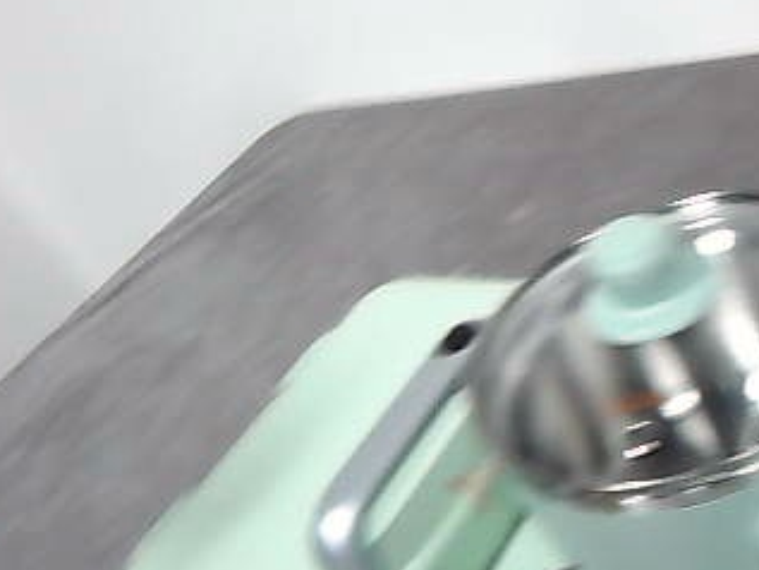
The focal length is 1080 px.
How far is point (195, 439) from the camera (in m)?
0.742
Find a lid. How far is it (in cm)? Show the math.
Pixel: (705, 334)
Endpoints: (615, 220), (752, 473)
Apparent span = √((752 − 615)² + (473 − 220)²) = 288 px
Physical span ≈ 9.9 cm
Depth = focal length × physical span ÷ apparent span = 1080 × 9.9 ÷ 288 = 37.1 cm
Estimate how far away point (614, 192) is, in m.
0.764
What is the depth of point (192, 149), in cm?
131.8
